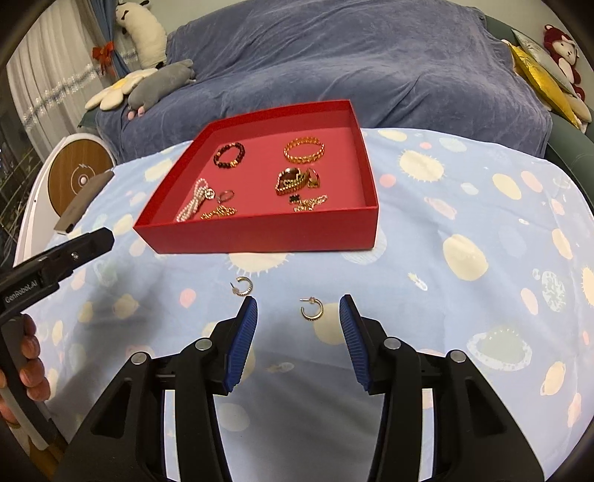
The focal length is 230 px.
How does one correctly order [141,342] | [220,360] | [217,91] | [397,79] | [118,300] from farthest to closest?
[217,91]
[397,79]
[118,300]
[141,342]
[220,360]

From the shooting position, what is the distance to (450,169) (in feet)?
0.803

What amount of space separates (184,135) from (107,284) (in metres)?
0.834

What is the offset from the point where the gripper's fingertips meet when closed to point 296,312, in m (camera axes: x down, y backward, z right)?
(0.019, -0.042, -0.002)

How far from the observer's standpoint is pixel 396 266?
18.0cm

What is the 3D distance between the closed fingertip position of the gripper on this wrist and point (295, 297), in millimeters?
51

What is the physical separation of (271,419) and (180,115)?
1.043m

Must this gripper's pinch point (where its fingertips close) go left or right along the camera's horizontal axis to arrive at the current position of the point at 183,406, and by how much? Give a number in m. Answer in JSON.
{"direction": "left", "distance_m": 0.032}

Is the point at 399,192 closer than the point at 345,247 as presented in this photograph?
No

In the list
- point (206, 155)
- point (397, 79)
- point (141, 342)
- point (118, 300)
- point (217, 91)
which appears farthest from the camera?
point (217, 91)

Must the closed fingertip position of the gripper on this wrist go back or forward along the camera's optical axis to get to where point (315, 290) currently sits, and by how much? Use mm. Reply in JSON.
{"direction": "forward", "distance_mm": 51}

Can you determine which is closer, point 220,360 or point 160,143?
point 220,360

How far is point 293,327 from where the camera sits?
165 mm

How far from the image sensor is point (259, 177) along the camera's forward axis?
28.6cm

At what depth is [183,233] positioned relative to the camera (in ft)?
0.647

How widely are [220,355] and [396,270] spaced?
0.507 feet

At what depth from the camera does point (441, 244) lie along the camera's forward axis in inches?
7.07

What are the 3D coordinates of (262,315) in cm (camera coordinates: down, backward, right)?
(5.9, -17.4, -2.8)

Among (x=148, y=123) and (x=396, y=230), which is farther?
(x=148, y=123)

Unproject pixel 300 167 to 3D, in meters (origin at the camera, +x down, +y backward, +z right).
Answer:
(-0.094, -0.283, 0.004)

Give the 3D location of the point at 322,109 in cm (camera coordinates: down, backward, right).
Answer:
(-20.3, -31.0, 3.8)

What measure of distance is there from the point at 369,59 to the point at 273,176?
2.753 ft

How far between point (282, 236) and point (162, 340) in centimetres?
14.7

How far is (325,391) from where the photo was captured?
0.131 metres

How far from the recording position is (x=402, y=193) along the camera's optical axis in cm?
22.5

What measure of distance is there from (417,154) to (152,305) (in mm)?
375

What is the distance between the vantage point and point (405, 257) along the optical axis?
0.600 ft
